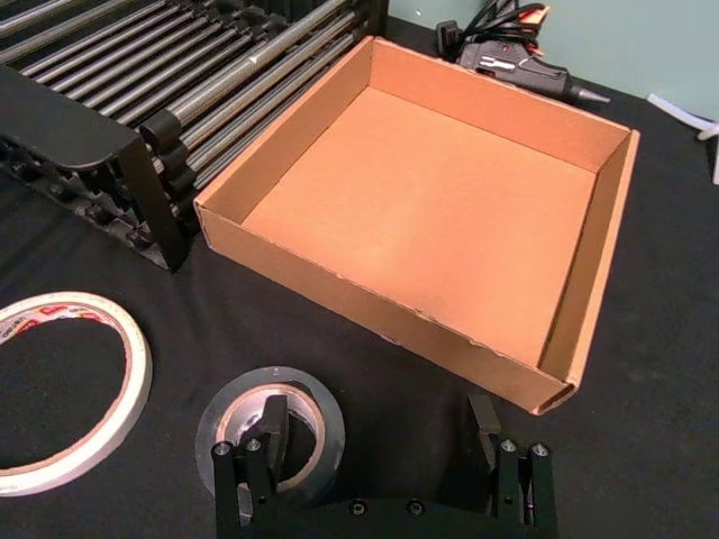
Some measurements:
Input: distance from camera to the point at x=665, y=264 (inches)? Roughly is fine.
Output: ~11 inches
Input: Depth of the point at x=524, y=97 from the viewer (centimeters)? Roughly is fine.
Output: ~30 centimeters
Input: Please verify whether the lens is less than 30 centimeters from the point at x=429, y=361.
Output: Yes
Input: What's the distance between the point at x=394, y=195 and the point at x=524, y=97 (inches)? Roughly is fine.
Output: ~5 inches
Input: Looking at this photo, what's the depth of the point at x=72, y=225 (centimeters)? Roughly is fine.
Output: ~26 centimeters
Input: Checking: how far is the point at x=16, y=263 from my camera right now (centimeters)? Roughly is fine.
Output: ~24 centimeters
